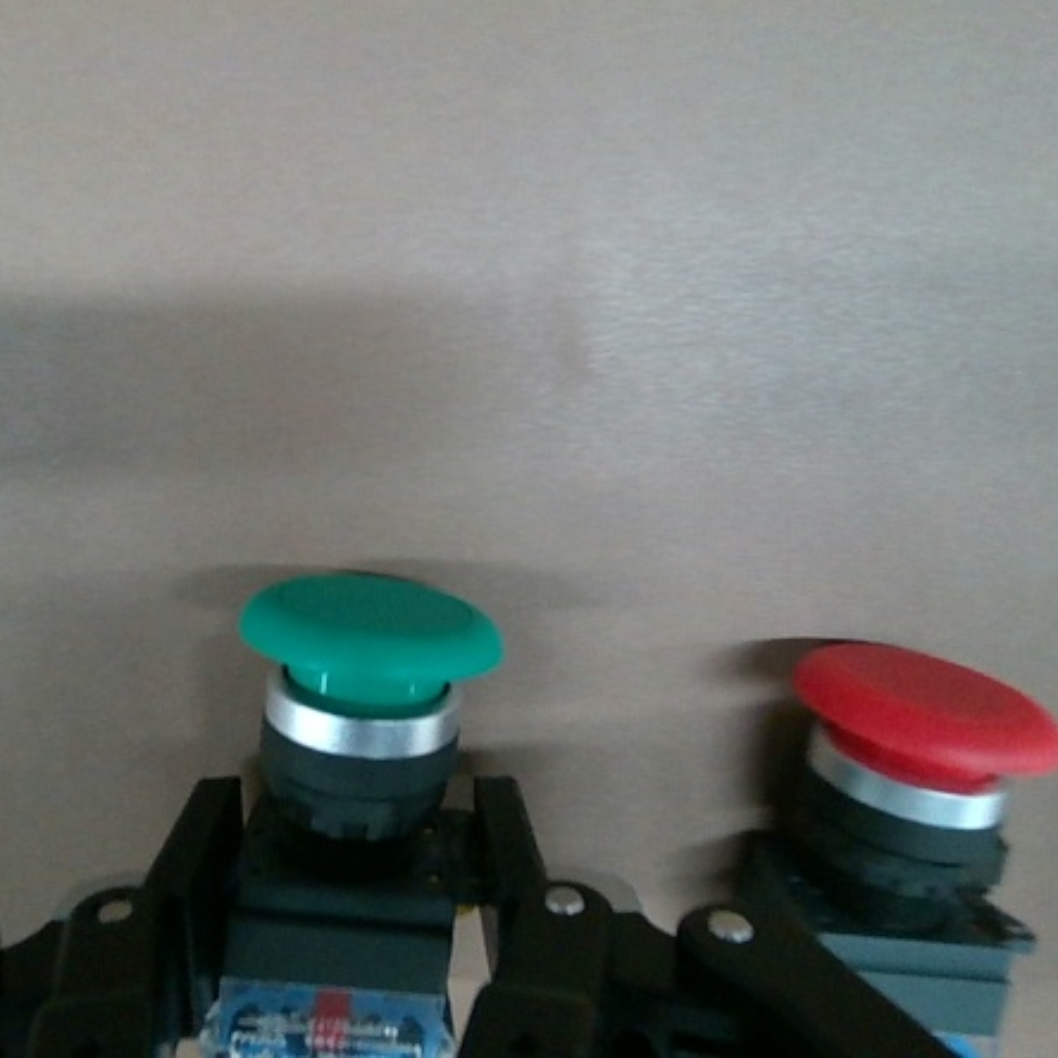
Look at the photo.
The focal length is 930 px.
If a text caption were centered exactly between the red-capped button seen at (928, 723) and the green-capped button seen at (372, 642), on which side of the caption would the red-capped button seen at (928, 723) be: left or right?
Right
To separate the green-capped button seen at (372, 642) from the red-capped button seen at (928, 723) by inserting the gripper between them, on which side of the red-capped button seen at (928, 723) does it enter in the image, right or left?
Left
